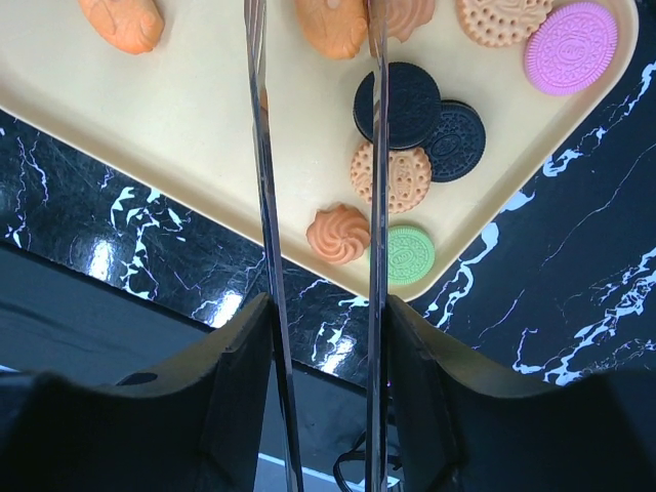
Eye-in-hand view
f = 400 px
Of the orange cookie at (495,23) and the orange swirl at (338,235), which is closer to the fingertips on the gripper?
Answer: The orange swirl
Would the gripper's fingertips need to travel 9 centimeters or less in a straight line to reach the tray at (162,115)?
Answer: Nope
